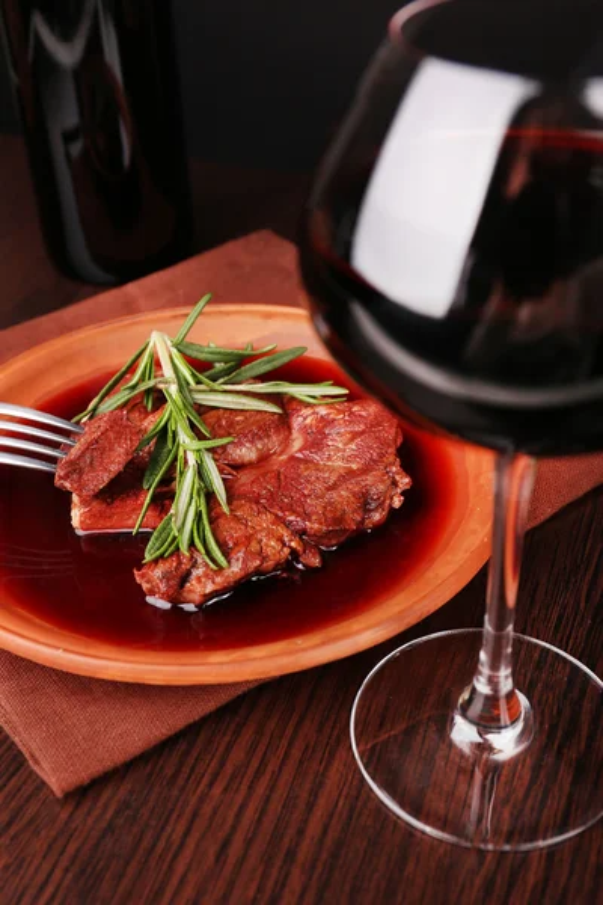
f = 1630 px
Question: Give the depth of the glass stem relative to the camera. Answer in m. Reply in plain English.
Answer: The glass stem sits about 0.496 m away.

Question: Judging from the image, how far is the rosemary sprig at [190, 427] from the grilled steak at [263, 487]? Answer in m. Reply in plain English.
Answer: Approximately 0.048 m.

Question: Quick one: depth of the rosemary sprig? Answer in m. Reply in plain English.
Answer: Roughly 0.617 m.

Question: Who is nearer to the camera, point [178, 570] or point [133, 156]? Reply in plain English.
Answer: Point [178, 570] sits closer.

Question: Does the grilled steak at [263, 487] fall at a range of less than 1 m from the camera?
Answer: yes

Question: What's the depth of point [153, 456] in this frame? Answer in m. Reply in plain English.
Answer: Depth: 0.600 m.

